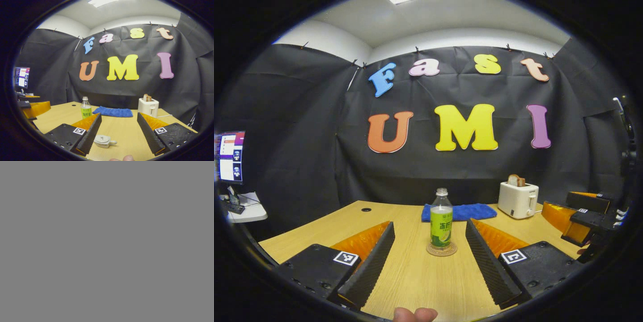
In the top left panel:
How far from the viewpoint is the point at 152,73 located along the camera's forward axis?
580mm

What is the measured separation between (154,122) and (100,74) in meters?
0.817

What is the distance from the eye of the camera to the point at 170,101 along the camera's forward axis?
1.507 feet

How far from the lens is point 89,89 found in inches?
35.07

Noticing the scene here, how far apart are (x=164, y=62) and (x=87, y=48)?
117.8 centimetres

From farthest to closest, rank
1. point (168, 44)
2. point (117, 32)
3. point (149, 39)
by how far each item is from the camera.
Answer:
1. point (117, 32)
2. point (149, 39)
3. point (168, 44)

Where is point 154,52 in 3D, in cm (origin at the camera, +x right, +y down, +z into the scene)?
(49.1, -34.6, 58.8)

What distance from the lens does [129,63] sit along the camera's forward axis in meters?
0.727

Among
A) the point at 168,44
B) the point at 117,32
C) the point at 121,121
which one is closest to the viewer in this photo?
the point at 121,121

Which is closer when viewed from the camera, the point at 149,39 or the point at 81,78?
the point at 149,39

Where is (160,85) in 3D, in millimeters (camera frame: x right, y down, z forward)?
(505, 52, 529)

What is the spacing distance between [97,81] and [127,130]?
68.0 cm

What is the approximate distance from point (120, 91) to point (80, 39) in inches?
60.60

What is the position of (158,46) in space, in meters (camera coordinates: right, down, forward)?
(0.558, -0.446, 0.563)

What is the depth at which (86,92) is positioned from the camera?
0.897 m

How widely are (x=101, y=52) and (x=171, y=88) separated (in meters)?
0.992

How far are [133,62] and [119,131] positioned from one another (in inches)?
28.37

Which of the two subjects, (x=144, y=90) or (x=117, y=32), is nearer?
(x=144, y=90)

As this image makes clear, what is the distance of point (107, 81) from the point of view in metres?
0.807

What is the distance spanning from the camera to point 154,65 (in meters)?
0.572

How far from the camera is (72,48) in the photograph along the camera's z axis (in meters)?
1.192

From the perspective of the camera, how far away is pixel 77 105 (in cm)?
78.6

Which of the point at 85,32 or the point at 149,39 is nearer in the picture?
the point at 149,39
